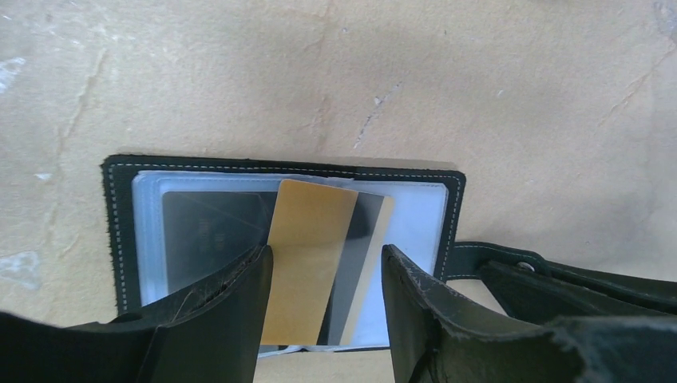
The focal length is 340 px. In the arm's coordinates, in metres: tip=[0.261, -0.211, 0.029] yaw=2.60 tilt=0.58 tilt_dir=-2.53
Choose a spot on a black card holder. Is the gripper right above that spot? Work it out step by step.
Black card holder: at (123, 165)
Spot straight below the gripper: (320, 241)
Offset right in the picture ≈ -0.077 m
Offset up in the picture ≈ 0.038 m
Picture right, in the arm's axes = (cos(yaw), sin(yaw)) = (cos(2.60), sin(2.60)) = (-0.857, 0.516)
Picture up, in the arm's axes = (-sin(yaw), cos(yaw)) = (-0.516, -0.857)
Move = offset right · picture right + offset up · picture up = -0.077 · (-0.857, 0.516) + 0.038 · (-0.516, -0.857) = (0.046, -0.072) m
New position = tip + move = (0.261, -0.211) + (0.046, -0.072) = (0.307, -0.283) m
Distance to move = √(0.046² + (-0.072)²) = 0.085 m
Lined up (within 0.02 m)? 0.085 ≥ 0.02, so no
